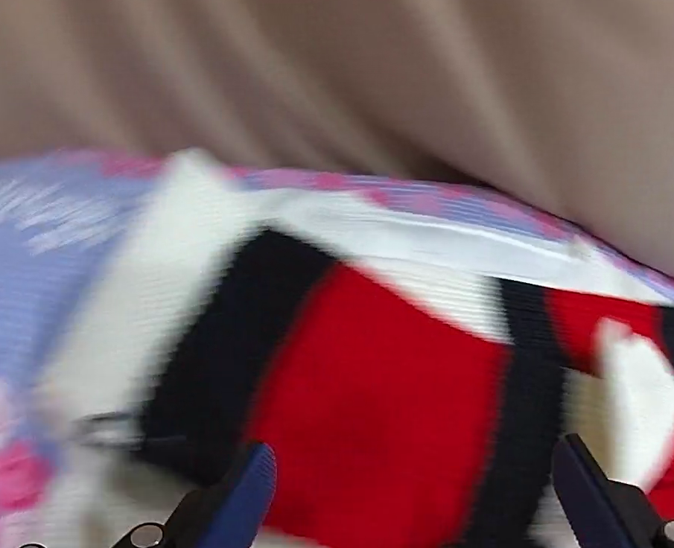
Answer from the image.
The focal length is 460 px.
Q1. In this picture, how far from the camera is the point at (325, 182)? Tell me briefly.
A1. Maybe 361 millimetres.

Q2. For this image, is the point at (655, 364) less than 520 millimetres away from the camera? (yes/no)
A2. yes

Q3. Am I right that the point at (505, 361) is closer to the camera than the point at (156, 165), or not? (yes/no)
A3. yes

Q4. Distance of the point at (255, 269) from the lens? Tell me briefly.
A4. Roughly 237 millimetres from the viewpoint.

Q5. Give the depth of the point at (424, 412) relative to the camera. Tell me briefly.
A5. About 201 millimetres from the camera.

